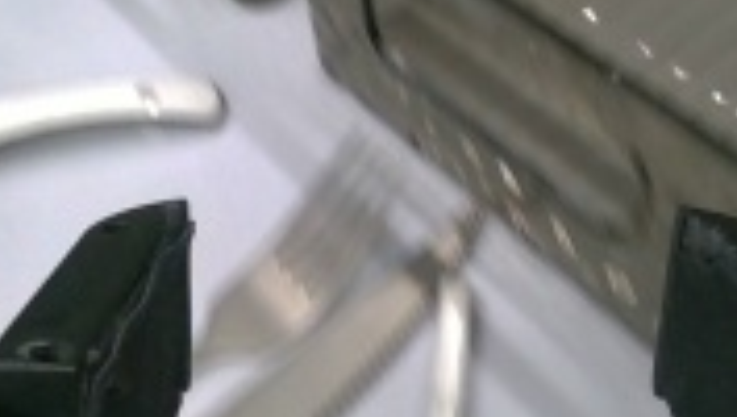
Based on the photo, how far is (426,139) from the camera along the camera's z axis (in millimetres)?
238

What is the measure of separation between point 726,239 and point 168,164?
18.8cm

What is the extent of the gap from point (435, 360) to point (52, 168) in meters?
0.125

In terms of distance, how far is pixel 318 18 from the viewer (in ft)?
0.812

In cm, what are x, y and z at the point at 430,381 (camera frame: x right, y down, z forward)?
(1.4, 4.0, 21.0)

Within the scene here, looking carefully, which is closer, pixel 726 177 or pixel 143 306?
pixel 143 306

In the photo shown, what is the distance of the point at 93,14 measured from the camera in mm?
294

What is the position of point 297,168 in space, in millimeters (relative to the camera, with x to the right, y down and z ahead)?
(-20, -11, 249)

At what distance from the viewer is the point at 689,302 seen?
0.313ft

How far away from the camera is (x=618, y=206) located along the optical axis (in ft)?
0.605

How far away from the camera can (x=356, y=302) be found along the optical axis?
0.728 ft

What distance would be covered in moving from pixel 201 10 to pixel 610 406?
17.5 centimetres

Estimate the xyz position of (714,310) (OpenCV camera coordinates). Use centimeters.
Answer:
(3.4, 1.0, 9.0)

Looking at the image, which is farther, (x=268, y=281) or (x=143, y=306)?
(x=268, y=281)

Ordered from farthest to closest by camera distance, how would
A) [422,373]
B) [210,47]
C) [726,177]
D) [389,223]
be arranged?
[210,47] > [389,223] > [422,373] > [726,177]

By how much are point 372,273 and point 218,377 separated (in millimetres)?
45

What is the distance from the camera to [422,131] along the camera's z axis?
0.236 metres

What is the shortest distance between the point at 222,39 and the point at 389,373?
0.125m

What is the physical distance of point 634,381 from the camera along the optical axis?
0.206m

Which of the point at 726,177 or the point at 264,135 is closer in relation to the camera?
the point at 726,177

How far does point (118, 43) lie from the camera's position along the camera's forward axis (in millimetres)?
285

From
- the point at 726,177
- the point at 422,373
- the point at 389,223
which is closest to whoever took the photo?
the point at 726,177

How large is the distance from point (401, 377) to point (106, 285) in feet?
0.457
